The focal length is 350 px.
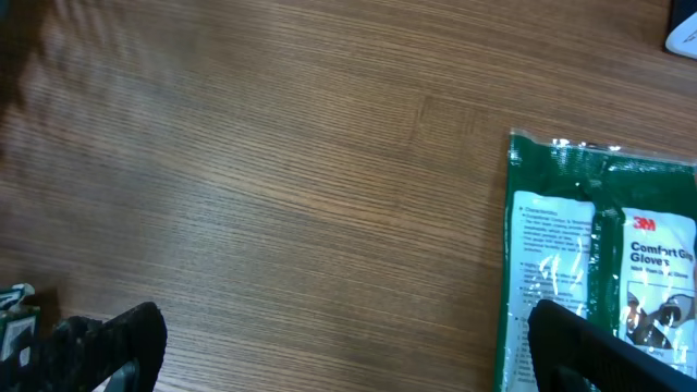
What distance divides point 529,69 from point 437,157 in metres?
0.10

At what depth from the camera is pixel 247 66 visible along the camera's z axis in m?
0.24

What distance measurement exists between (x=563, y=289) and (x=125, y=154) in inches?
11.69

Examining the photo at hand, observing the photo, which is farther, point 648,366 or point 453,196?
point 453,196

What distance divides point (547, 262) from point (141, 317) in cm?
22.7

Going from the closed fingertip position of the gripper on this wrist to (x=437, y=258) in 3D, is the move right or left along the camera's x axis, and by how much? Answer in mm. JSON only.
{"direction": "right", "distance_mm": 59}

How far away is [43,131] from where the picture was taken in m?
0.23

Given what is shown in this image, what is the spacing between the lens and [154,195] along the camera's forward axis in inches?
9.04

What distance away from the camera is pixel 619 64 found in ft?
0.84

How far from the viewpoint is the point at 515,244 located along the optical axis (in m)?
0.23

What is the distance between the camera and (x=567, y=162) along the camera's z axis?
0.24 metres

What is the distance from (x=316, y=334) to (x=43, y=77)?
250 millimetres

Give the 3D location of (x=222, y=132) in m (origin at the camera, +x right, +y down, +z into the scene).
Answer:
(-0.085, -0.043, 0.237)

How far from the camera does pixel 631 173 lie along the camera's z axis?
241 millimetres

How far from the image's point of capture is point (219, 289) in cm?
22.4

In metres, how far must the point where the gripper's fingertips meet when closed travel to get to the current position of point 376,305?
0.14

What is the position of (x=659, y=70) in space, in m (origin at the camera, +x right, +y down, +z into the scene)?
(0.228, -0.093, 0.257)

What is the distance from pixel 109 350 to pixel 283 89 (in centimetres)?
20.2

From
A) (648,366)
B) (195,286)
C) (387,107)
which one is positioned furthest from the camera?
(387,107)

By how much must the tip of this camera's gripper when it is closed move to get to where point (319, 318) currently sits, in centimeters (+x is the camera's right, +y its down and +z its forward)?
(-1.8, 4.4, 13.0)

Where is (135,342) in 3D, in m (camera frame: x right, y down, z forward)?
(-0.047, 0.032, 0.078)

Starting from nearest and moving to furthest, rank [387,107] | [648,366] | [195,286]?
[648,366] → [195,286] → [387,107]

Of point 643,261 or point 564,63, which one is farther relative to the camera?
point 564,63

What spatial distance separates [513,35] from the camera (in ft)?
0.84

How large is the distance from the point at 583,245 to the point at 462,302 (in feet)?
0.28

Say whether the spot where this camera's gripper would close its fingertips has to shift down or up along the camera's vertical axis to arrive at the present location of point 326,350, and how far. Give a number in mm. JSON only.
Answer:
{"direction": "down", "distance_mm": 63}

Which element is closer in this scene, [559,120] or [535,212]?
[535,212]
